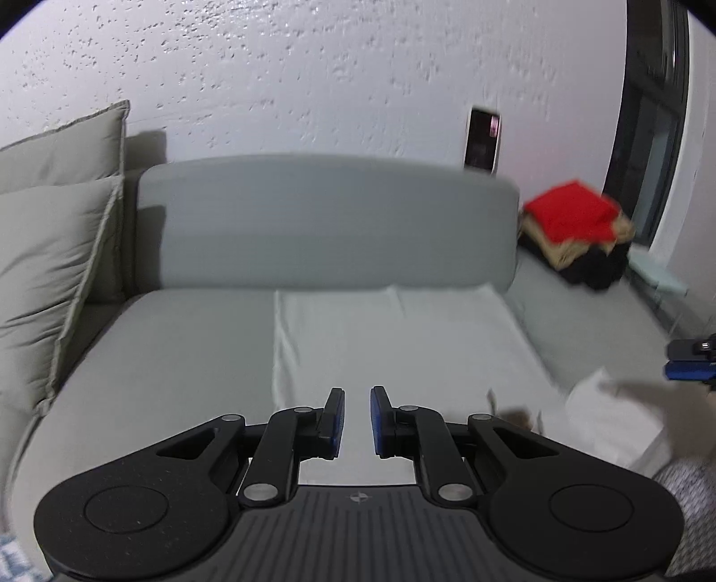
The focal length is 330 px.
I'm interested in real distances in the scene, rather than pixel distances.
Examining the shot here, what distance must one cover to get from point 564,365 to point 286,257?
56.8cm

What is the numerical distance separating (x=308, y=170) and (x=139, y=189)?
0.41 meters

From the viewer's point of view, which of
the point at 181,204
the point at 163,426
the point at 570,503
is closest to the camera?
the point at 570,503

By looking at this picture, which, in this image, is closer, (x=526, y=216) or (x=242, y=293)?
(x=242, y=293)

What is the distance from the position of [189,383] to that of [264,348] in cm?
13.2

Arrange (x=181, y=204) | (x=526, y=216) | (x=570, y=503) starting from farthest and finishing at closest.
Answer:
(x=526, y=216)
(x=181, y=204)
(x=570, y=503)

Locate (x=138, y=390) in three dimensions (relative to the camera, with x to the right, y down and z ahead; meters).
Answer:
(-0.327, 0.109, 0.405)

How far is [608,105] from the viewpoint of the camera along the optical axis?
0.59 meters

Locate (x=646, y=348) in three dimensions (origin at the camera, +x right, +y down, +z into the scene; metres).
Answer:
(0.504, 0.056, 0.426)

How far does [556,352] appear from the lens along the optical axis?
1.717ft

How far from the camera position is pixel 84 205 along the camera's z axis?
1.462 feet

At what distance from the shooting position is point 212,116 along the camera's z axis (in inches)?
24.89

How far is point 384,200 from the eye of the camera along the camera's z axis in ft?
2.12

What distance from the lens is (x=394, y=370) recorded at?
1.573ft

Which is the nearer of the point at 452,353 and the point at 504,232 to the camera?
the point at 452,353

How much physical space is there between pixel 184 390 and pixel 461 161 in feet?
2.45

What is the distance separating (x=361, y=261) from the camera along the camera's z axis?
67.0cm

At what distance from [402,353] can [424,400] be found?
99 millimetres

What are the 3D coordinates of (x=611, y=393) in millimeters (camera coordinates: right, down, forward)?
(396, 121, 408)

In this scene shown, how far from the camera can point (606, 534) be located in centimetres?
3.9

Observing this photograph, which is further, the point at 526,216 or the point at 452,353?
the point at 526,216

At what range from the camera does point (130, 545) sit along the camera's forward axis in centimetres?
3.7

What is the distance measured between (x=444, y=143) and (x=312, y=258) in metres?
0.41
